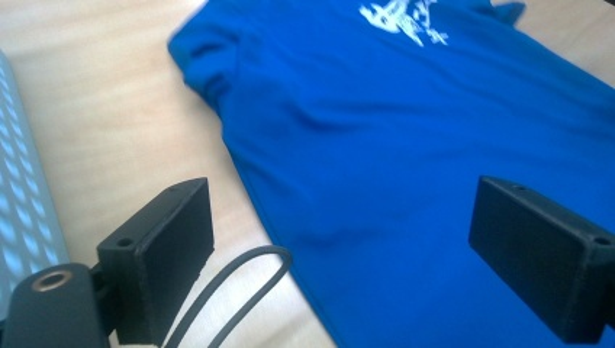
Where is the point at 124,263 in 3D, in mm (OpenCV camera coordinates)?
(-36, 17, 61)

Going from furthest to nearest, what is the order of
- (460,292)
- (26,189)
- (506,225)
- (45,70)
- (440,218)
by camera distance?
1. (45,70)
2. (440,218)
3. (460,292)
4. (26,189)
5. (506,225)

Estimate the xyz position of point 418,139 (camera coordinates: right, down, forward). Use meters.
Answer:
(0.085, -0.026, 0.241)

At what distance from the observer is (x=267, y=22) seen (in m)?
0.300

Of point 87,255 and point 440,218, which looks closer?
point 87,255

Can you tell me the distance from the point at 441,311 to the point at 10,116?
0.273 metres

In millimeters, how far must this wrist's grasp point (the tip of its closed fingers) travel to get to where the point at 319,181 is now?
98

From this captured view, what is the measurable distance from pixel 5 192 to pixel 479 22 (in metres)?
0.395

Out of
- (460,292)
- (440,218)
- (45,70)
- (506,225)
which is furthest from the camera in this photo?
(45,70)

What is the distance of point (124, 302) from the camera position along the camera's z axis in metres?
0.064

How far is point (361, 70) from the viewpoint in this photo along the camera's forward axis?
0.278 m

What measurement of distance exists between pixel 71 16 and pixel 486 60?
385 millimetres

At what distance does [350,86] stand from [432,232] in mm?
136

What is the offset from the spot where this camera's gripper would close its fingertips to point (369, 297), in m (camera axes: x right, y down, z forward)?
(0.024, 0.061, 0.061)

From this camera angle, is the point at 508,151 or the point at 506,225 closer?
the point at 506,225

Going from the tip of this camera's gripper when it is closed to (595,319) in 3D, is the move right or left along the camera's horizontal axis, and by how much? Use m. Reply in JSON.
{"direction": "right", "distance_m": 0.051}

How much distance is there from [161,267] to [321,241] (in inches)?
5.08

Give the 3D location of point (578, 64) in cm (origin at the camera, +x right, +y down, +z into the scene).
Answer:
(27.3, -11.1, 31.5)

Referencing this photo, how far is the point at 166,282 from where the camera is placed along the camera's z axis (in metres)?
0.070

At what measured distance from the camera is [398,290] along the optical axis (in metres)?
0.178

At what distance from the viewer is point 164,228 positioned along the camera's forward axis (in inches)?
2.73

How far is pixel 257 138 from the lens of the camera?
8.84 inches

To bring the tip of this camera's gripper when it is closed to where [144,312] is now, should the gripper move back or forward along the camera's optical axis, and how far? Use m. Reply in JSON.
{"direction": "back", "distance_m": 0.049}

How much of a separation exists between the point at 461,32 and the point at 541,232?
0.315 m

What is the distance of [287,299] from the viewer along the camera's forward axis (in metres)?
0.171

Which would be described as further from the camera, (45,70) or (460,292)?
(45,70)

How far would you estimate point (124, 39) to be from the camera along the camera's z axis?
26.7 centimetres
